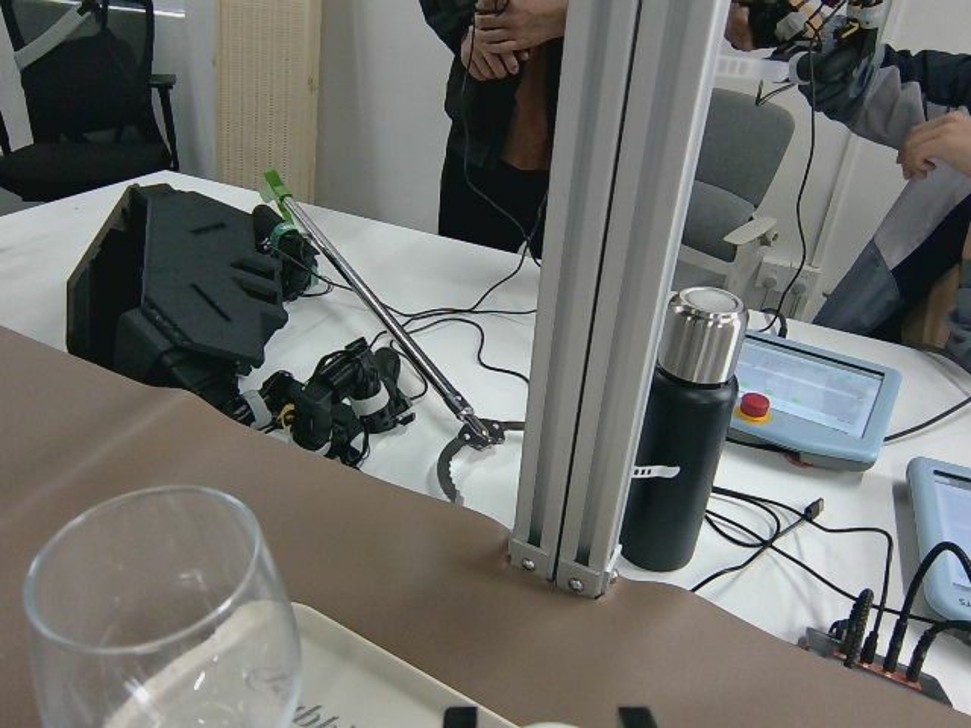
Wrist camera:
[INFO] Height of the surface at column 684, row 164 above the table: 0.272 metres
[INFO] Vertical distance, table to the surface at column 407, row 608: 0.000 metres
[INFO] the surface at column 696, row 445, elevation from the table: 0.027 metres
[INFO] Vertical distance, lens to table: 0.357 metres
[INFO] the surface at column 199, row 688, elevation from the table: 0.175 metres
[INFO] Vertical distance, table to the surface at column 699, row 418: 0.051 metres
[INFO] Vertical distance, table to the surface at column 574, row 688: 0.000 metres
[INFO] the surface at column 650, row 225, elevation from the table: 0.244 metres
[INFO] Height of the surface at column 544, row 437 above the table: 0.107 metres
